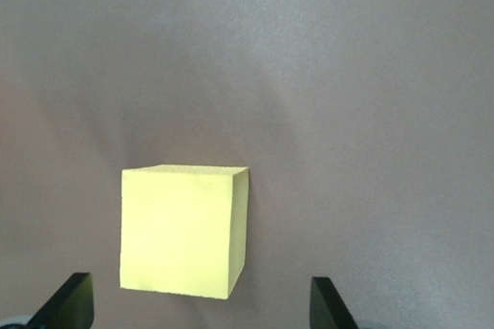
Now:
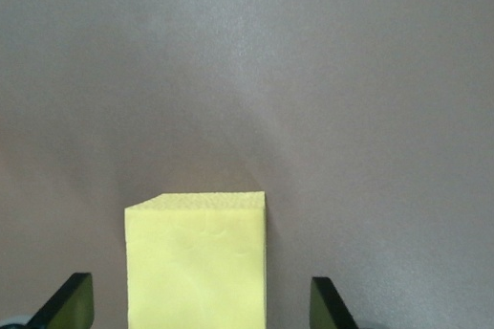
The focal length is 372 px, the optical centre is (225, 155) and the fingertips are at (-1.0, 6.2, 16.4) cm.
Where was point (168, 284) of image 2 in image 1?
[153, 233]
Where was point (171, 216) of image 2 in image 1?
[158, 178]
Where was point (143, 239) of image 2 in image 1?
[136, 195]
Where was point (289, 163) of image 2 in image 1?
[272, 144]
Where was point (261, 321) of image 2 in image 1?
[226, 269]
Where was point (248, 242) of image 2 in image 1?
[219, 202]
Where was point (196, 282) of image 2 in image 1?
[175, 233]
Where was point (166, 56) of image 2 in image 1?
[171, 46]
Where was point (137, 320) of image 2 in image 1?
[127, 261]
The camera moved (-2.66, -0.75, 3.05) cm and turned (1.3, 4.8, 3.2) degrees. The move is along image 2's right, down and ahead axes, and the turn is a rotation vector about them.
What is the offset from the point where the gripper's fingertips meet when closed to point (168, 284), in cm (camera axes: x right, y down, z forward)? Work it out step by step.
Match in image 1: (153, 233)
Lens distortion: small
Without the rotation = (153, 233) rotated by (-1.3, -4.8, -3.2) degrees = (124, 248)
Shift in x = 124 - 168 = -44 px
Pixels from centre = 124 - 225 = -101 px
Depth = (focal length * move right - pixels from centre * move ahead) / shift = (372 * (-2.66) - (-101) * 3.05) / (-44) = (-989.52 - (-308.05)) / (-44) = -681.47 / (-44) = 15.5 cm
Right of the camera = (x - centre x) * depth / focal length = (168 - 225) * 15.5 / 372 = -2.4 cm
Down from the camera = (y - centre y) * depth / focal length = (284 - 155) * 15.5 / 372 = 5.4 cm
Offset = (right, down, depth) - fingertips = (-2.4, 5.4, 15.5) - (-1.0, 6.2, 16.4) = (-1.4, -0.8, -0.9) cm
If I closed now, would that point be between the fingertips? yes
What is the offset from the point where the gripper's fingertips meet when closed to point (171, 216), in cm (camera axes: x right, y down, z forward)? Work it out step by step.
Match in image 1: (158, 178)
Lens distortion: small
Without the rotation = (158, 178) rotated by (-1.3, -4.8, -3.2) degrees = (127, 192)
Shift in x = 127 - 171 = -44 px
Pixels from centre = 127 - 225 = -98 px
Depth = (focal length * move right - pixels from centre * move ahead) / shift = (372 * (-2.66) - (-98) * 3.05) / (-44) = (-989.52 - (-298.9)) / (-44) = -690.62 / (-44) = 15.7 cm
Right of the camera = (x - centre x) * depth / focal length = (171 - 225) * 15.7 / 372 = -2.3 cm
Down from the camera = (y - centre y) * depth / focal length = (216 - 155) * 15.7 / 372 = 2.6 cm
Offset = (right, down, depth) - fingertips = (-2.3, 2.6, 15.7) - (-1.0, 6.2, 16.4) = (-1.3, -3.6, -0.7) cm
If I closed now, would that point be between the fingertips? no
